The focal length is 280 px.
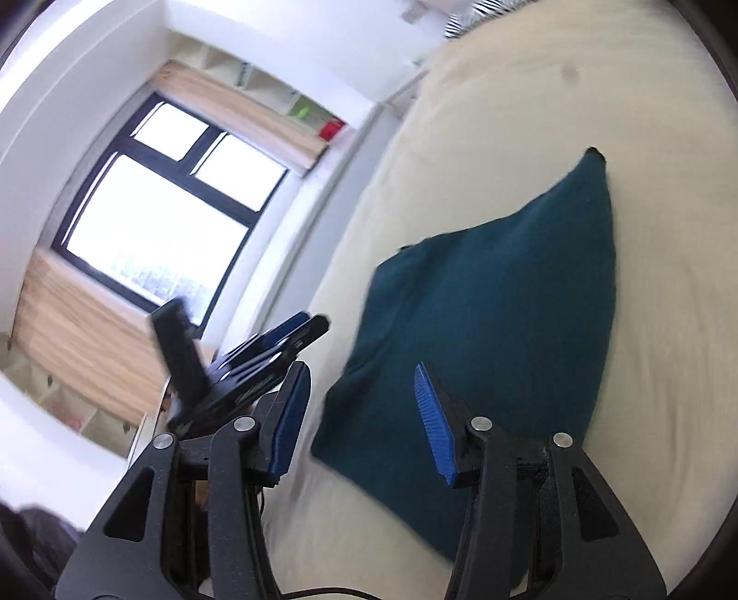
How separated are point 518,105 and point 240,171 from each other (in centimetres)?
253.5

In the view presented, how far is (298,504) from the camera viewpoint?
1.022 feet

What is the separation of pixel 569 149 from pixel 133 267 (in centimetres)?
273.8

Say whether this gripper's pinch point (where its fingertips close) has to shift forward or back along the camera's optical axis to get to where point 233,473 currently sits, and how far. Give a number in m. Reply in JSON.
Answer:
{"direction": "back", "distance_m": 0.076}

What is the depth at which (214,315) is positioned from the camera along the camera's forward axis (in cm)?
220.6

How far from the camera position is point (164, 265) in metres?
2.042

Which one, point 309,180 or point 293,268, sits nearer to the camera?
point 293,268

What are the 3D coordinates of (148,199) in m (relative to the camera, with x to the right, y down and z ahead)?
(-1.867, -0.872, 1.908)

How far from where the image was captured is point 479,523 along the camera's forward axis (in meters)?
0.039

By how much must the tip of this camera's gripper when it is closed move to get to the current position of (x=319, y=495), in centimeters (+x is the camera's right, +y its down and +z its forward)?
(-5.0, 20.5, 15.7)

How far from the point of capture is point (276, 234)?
2.123 meters

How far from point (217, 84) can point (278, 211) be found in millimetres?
1399

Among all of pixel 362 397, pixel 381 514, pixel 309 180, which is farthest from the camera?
pixel 309 180

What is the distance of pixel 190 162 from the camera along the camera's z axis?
2054 millimetres

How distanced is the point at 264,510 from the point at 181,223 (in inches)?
95.72

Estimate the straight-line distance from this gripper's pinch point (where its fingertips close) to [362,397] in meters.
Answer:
0.181

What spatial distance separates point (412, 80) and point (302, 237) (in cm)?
119.0

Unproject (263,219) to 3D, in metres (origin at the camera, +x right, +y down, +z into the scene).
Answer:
(-0.850, -0.692, 2.380)

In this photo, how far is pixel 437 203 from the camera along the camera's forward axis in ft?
1.293

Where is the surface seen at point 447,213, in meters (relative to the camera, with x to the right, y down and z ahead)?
(0.120, -0.116, 0.366)

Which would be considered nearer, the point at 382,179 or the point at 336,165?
the point at 382,179

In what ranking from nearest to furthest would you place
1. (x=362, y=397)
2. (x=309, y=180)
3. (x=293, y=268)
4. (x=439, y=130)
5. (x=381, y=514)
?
1. (x=381, y=514)
2. (x=362, y=397)
3. (x=439, y=130)
4. (x=293, y=268)
5. (x=309, y=180)

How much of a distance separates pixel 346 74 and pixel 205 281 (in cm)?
203.4

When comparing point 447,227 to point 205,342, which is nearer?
point 447,227

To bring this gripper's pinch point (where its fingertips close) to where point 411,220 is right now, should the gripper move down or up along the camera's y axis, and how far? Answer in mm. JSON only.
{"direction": "up", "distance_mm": 158}

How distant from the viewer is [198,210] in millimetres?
2155

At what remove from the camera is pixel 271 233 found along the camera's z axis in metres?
2.400
